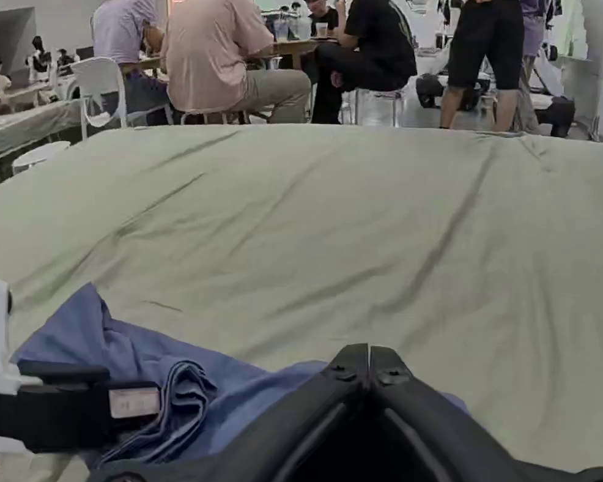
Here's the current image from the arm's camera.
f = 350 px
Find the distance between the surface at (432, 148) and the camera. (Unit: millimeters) Somewhere near 774 mm.
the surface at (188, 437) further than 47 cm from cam no
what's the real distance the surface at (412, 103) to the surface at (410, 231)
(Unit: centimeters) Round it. The distance is about 361 cm.
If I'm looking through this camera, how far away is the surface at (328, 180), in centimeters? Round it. Depth: 65 cm.
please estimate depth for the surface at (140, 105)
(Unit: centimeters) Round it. Around 173 cm.
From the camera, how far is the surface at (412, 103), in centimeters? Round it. Depth: 356 cm.
